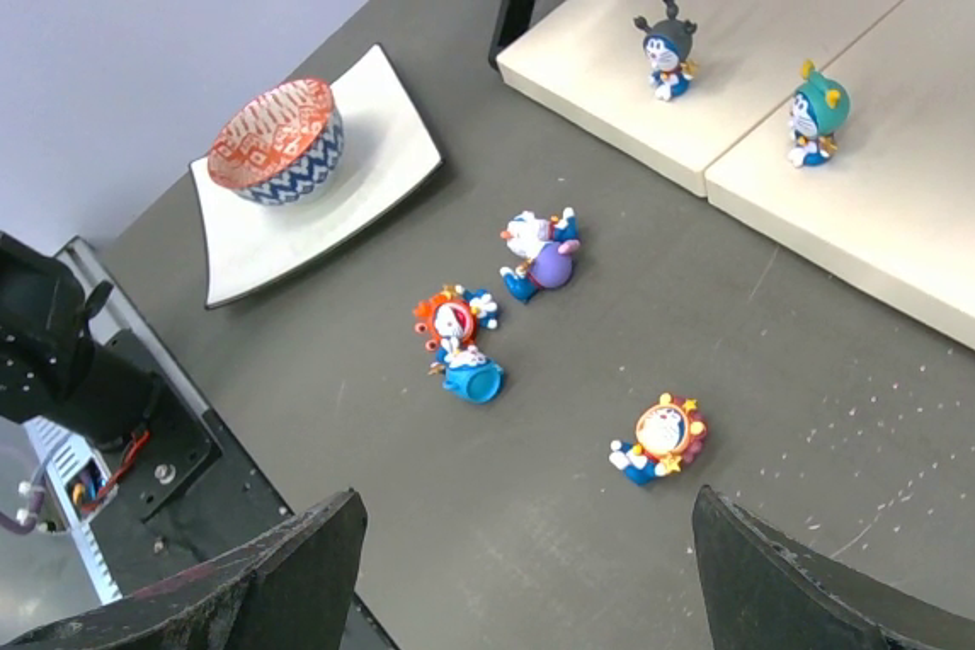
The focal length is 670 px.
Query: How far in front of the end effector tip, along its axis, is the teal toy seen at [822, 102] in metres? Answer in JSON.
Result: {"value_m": 0.249}
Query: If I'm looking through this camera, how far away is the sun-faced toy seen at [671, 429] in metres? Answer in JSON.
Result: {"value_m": 0.320}
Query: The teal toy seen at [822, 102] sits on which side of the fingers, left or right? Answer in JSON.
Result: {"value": "right"}
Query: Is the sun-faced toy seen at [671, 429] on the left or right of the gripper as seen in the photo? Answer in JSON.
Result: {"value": "right"}
